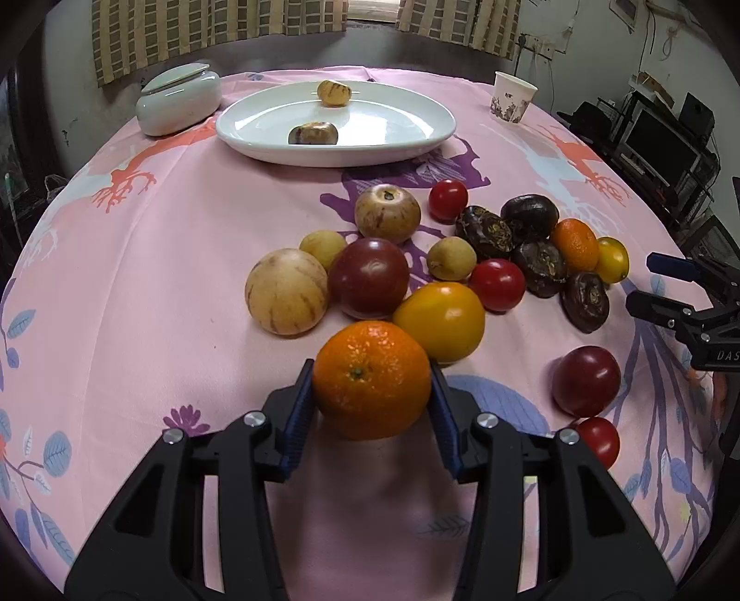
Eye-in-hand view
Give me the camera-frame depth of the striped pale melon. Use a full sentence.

Along the camera's viewing axis, the striped pale melon is 11.8 cm out.

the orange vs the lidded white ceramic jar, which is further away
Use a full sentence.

Checking the orange against the lidded white ceramic jar, the farther from the camera turns out to be the lidded white ceramic jar.

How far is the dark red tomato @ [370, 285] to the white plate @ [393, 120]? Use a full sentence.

Going straight from the dark red tomato to the white plate covers 26.8 cm.

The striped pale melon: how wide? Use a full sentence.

The striped pale melon measures 3.9 cm across.

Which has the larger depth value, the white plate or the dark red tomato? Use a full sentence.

Of the white plate and the dark red tomato, the camera is farther from the white plate.

